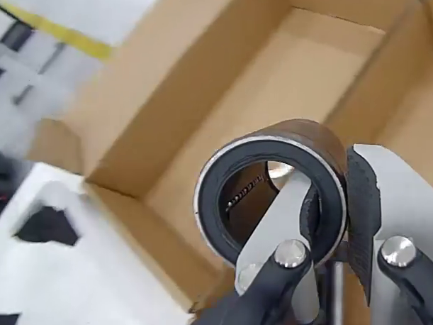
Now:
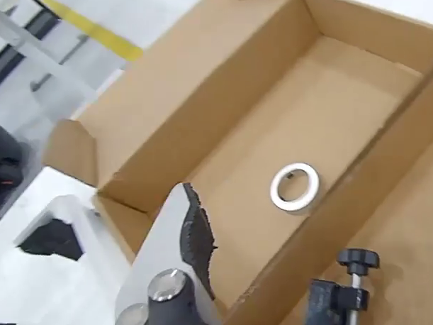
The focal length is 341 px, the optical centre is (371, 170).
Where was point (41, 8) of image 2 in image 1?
[14, 21]
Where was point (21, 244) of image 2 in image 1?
[17, 233]
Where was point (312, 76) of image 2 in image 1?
[284, 50]
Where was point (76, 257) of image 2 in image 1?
[72, 242]
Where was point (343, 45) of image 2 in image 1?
[312, 15]
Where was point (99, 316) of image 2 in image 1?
[101, 300]
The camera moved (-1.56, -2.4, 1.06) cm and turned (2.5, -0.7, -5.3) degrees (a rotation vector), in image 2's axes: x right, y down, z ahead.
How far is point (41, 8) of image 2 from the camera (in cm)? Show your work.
Match in image 1: (14, 21)
Lens distortion: too large to triangulate
Estimated depth ≈ 242.1 cm
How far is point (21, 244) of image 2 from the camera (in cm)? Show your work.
Match in image 1: (17, 233)
Lens distortion: too large to triangulate
Estimated depth ≈ 28.4 cm
